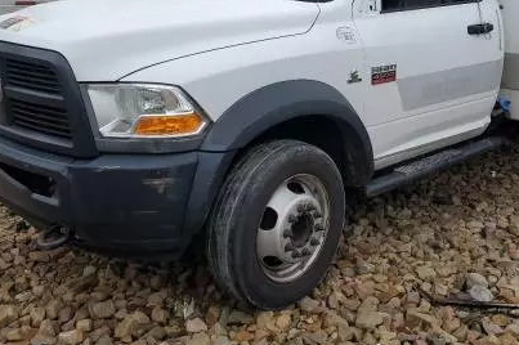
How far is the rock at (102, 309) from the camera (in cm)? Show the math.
Opposite edges: (89, 309), (115, 309)
Real size: about 12.9 cm
Size in pixels = 115 - 89 = 26 px
Focal length: about 680 px
Depth = focal length * real size / size in pixels = 680 * 12.9 / 26 = 337.4 cm
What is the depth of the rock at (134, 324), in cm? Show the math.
Opposite edges: (145, 313), (120, 339)
Real size: about 16.9 cm
Size in pixels = sqrt((145 - 120)^2 + (339 - 313)^2) = 36 px
Depth = focal length * real size / size in pixels = 680 * 16.9 / 36 = 319.2 cm
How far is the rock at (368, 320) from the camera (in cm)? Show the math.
Opposite edges: (355, 319), (383, 319)
Real size: about 13.7 cm
Size in pixels = 383 - 355 = 28 px
Depth = focal length * real size / size in pixels = 680 * 13.7 / 28 = 332.7 cm
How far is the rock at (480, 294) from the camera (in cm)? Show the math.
Opposite edges: (467, 291), (493, 299)
Real size: about 14.4 cm
Size in pixels = sqrt((493 - 467)^2 + (299 - 291)^2) = 27 px
Depth = focal length * real size / size in pixels = 680 * 14.4 / 27 = 362.7 cm
